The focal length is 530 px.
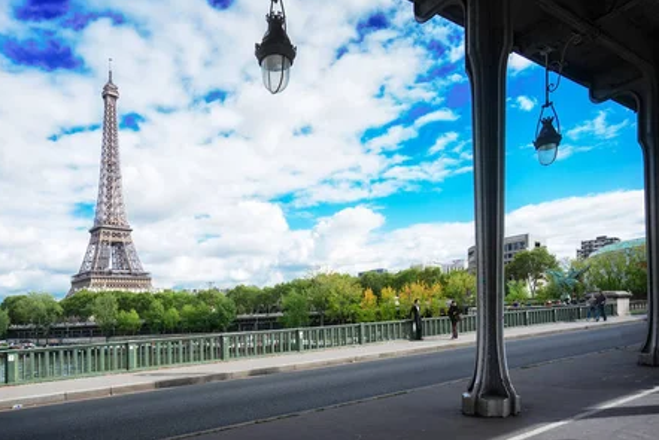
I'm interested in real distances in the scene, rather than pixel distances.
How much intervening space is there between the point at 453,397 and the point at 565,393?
192cm

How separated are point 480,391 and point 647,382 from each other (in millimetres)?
4501

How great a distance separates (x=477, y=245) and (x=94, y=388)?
28.5ft

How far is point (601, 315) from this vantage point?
37.0 m

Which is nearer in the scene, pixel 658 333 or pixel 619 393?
pixel 619 393

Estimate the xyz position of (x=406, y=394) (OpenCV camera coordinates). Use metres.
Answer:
(1.37, 3.16, 9.90)

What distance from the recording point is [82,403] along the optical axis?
1050 cm

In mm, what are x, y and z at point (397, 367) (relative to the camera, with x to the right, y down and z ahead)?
(1825, 4029, 14892)

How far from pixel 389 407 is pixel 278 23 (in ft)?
19.7

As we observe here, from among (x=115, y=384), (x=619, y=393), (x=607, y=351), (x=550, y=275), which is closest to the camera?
(x=619, y=393)

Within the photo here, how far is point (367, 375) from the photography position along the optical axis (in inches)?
528

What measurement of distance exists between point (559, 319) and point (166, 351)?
27656 millimetres

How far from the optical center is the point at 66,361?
13.3 meters

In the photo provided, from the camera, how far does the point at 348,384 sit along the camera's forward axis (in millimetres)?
11894

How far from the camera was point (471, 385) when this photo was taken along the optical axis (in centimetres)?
794

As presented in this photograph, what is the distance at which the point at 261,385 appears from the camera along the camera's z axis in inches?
479

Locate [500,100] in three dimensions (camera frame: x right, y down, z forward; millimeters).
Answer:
(2451, -1726, 7847)

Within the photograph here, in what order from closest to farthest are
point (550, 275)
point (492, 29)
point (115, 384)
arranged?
point (492, 29), point (115, 384), point (550, 275)

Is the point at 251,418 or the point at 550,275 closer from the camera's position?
the point at 251,418

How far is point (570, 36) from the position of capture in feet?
34.6

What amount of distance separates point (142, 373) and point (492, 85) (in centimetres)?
1130

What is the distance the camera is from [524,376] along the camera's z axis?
464 inches

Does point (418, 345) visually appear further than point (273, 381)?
Yes
